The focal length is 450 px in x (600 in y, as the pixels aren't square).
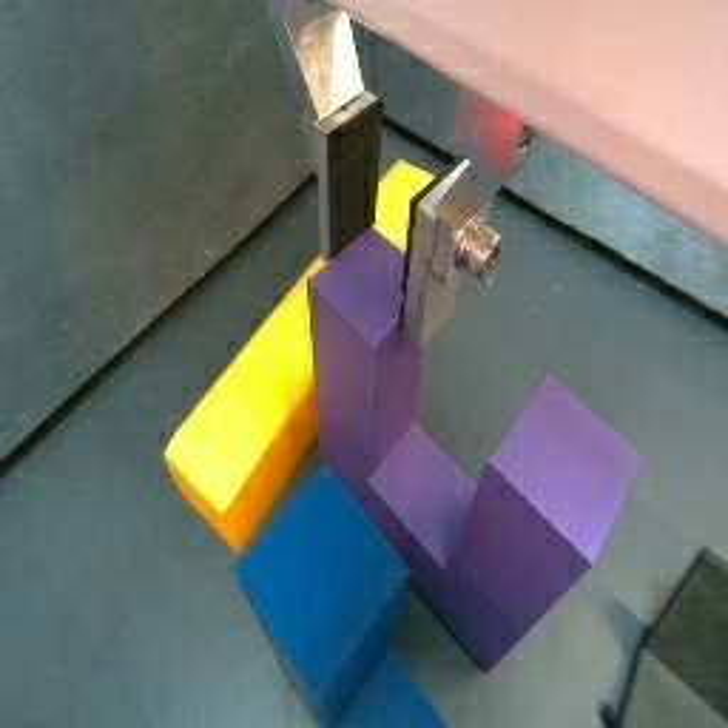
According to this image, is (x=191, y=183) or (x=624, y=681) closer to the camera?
(x=624, y=681)

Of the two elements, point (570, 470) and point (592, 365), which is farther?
point (592, 365)

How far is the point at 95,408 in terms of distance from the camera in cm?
24.3

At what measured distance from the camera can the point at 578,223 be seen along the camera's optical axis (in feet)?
1.008

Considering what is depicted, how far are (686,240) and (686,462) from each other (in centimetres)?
11.3

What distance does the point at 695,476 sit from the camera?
0.232m

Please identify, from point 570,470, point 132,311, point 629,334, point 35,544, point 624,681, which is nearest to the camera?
point 570,470

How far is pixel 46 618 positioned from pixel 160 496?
0.059m

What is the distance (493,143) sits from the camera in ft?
0.346

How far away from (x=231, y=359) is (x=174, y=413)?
0.039 m

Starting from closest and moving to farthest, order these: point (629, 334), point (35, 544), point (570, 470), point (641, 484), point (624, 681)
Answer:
point (570, 470) → point (624, 681) → point (35, 544) → point (641, 484) → point (629, 334)

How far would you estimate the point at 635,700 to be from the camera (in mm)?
178

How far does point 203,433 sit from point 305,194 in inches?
7.11

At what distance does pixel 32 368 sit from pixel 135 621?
112 mm

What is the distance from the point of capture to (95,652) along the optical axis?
188 millimetres

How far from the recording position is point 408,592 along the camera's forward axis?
202mm

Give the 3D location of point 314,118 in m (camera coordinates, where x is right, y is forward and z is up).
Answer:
(-0.013, 0.138, 0.058)

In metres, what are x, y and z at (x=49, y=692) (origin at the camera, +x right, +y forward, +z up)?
(-0.125, 0.181, -0.100)

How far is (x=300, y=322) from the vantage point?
225 millimetres

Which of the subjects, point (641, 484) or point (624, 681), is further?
point (641, 484)

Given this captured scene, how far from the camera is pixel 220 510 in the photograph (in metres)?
0.180

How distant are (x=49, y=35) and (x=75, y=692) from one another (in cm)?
23.9

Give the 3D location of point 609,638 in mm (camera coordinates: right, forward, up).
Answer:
(113, 195, -90)
